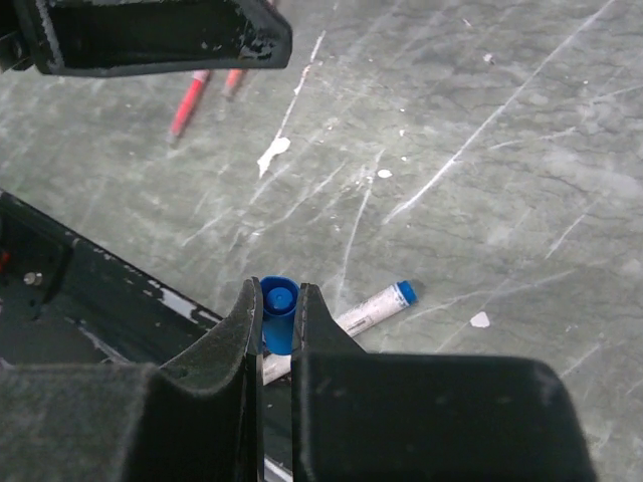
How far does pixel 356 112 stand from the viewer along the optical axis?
0.295m

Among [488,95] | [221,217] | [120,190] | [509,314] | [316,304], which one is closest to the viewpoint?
[316,304]

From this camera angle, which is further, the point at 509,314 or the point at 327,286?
the point at 327,286

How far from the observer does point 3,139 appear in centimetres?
41.6

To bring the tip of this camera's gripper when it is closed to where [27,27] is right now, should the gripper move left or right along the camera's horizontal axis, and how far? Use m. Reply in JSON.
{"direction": "left", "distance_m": 0.082}

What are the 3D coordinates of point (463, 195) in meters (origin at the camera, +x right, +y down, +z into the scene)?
(0.085, -0.027, 0.264)

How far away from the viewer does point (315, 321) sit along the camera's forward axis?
0.347 feet

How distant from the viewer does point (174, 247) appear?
328 millimetres

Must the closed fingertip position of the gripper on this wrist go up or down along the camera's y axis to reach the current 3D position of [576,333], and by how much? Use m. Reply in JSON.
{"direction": "down", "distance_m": 0.031}

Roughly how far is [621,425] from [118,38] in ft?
0.936

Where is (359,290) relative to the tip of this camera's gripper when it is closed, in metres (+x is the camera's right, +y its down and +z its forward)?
(0.035, 0.013, 0.127)

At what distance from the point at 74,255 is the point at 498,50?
0.354 meters

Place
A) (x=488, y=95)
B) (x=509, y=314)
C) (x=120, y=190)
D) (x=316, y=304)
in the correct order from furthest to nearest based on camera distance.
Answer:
(x=120, y=190) > (x=488, y=95) > (x=509, y=314) > (x=316, y=304)

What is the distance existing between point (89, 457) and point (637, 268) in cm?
26.9

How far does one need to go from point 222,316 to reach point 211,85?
0.180 meters

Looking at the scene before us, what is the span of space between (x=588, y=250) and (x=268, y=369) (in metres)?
0.222

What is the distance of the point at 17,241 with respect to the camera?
1.229ft

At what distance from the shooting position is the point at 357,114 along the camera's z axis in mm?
295

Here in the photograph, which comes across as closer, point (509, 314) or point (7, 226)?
point (509, 314)

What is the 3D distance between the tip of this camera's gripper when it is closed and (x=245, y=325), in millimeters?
48

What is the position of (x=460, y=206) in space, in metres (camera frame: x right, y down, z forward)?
(0.083, -0.021, 0.264)

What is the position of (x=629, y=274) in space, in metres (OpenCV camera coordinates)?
(0.160, 0.018, 0.231)

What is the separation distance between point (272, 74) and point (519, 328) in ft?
0.783

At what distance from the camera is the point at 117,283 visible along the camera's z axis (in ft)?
1.115

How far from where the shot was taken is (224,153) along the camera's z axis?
0.326m

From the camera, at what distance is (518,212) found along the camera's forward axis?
25.3 centimetres

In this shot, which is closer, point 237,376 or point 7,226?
point 237,376
